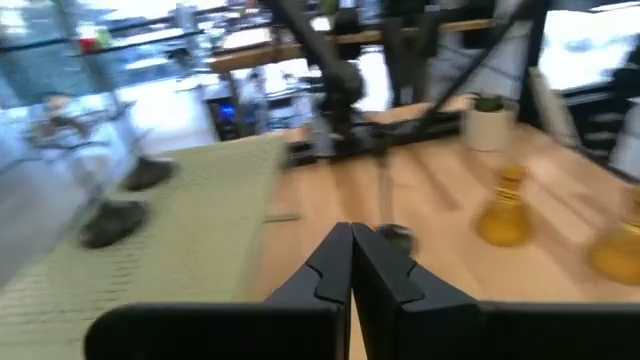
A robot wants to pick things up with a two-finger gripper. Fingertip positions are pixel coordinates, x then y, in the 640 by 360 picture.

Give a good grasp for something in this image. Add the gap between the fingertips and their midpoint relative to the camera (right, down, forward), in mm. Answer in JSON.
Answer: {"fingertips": [[475, 191], [545, 195]], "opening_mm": 78, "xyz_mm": [234, 12, 402]}

